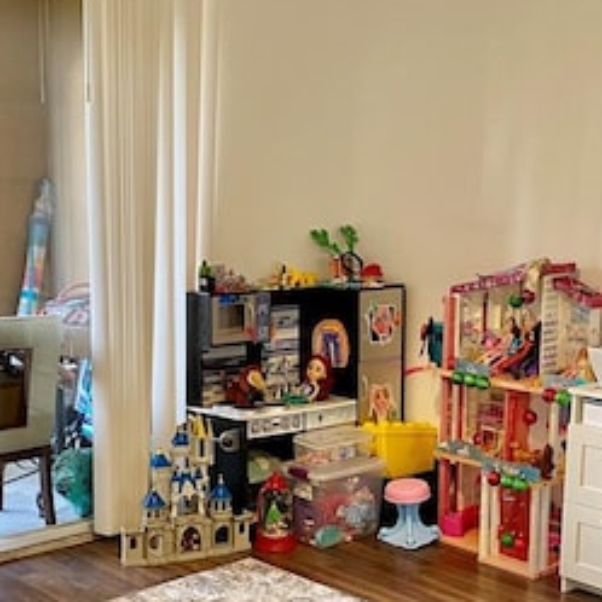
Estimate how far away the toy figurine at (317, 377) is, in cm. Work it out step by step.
Opposite edges: (319, 354), (318, 400)
True span ≈ 19.5 cm
Span in the image = √((319 − 318)² + (400 − 354)²) = 46 px
Focal length ≈ 1150 px
Distance from the camera = focal length × true span ÷ span in the image = 1150 × 19.5 ÷ 46 = 487.5 cm
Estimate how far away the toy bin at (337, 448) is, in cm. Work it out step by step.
Opposite edges: (293, 452), (370, 439)
True span ≈ 31.4 cm
Span in the image = √((370 − 293)² + (452 − 439)²) = 78 px
Distance from the camera = focal length × true span ÷ span in the image = 1150 × 31.4 ÷ 78 = 462.9 cm
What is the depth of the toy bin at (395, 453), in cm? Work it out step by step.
Opposite edges: (361, 428), (436, 428)
True span ≈ 31.5 cm
Span in the image = 436 − 361 = 75 px
Distance from the camera = focal length × true span ÷ span in the image = 1150 × 31.5 ÷ 75 = 483.0 cm
